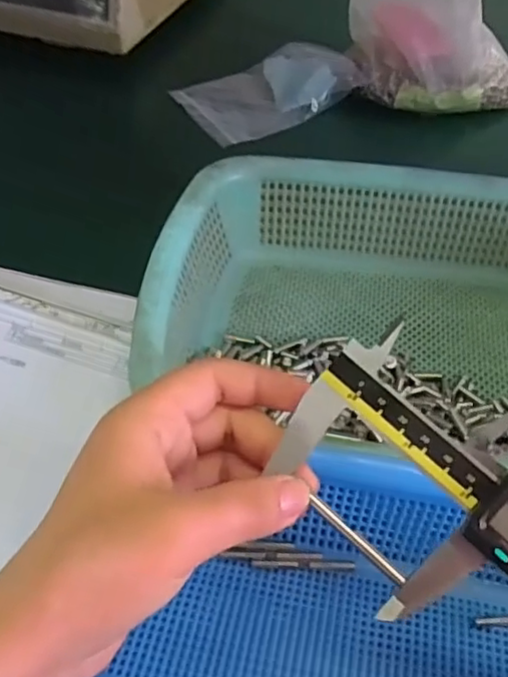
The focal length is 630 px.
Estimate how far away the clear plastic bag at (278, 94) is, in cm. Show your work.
Edges: (196, 123), (352, 59)
Real size ≈ 18.4 cm
Size in pixels = √((352 - 196)² + (123 - 59)²) = 169 px
Distance from the camera = focal length × real size / size in pixels = 630 × 18.4 / 169 = 68.6 cm
